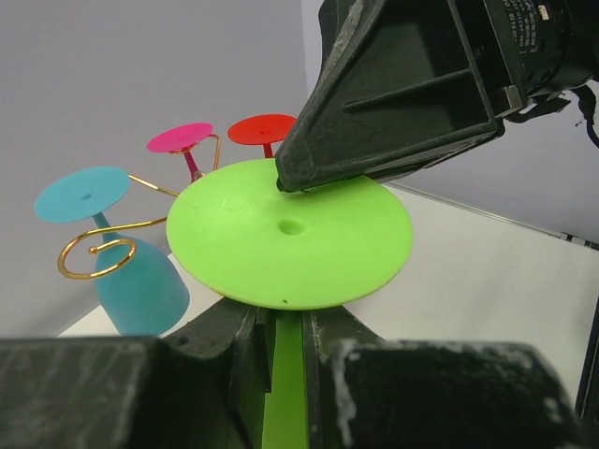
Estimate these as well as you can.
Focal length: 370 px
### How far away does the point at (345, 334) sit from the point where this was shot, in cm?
around 8 cm

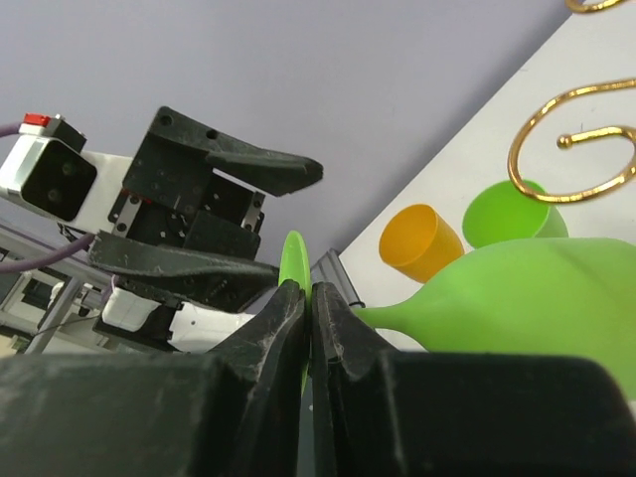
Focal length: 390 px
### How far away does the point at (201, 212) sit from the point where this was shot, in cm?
around 27 cm

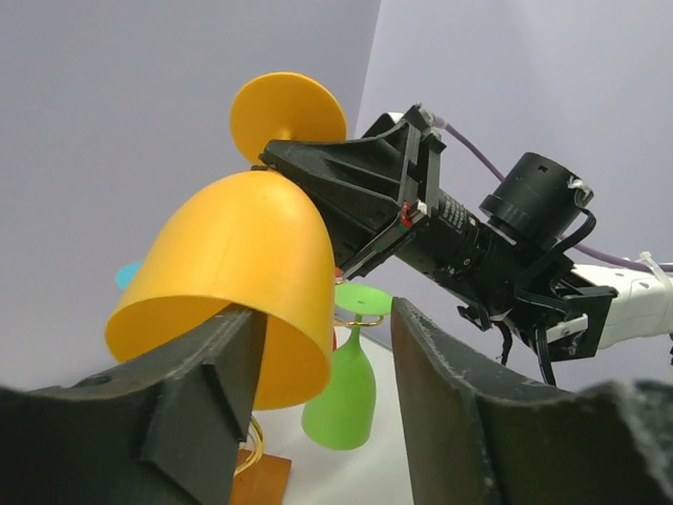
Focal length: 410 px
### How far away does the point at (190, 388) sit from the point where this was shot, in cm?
around 8 cm

